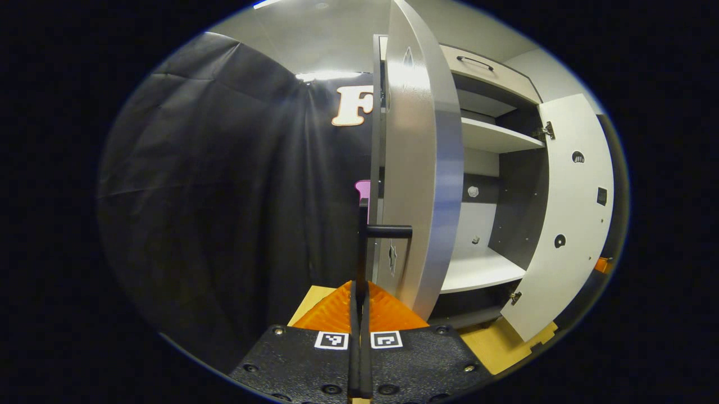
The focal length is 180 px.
Could you tell me how far apart pixel (277, 315) and pixel (246, 154) really are (centimetres)? Reply in plain English.
A string stretched from pixel (277, 315) to pixel (246, 154) would measure 92.6 cm.
Who's closer to the camera, pixel (463, 316) or pixel (294, 151)? Reply in plain English.
Of pixel (294, 151) and pixel (463, 316), the one nearer the lens is pixel (463, 316).
Please estimate how far pixel (471, 276) lies from pixel (222, 230). (Unit: centimetres) Reply in plain English.
distance from pixel (471, 276) to pixel (222, 230) is roughly 78.6 cm
Estimate depth: pixel (277, 315). (Unit: centimetres) Reply in plain English.
From the lens, pixel (277, 315) is about 73.6 cm away.
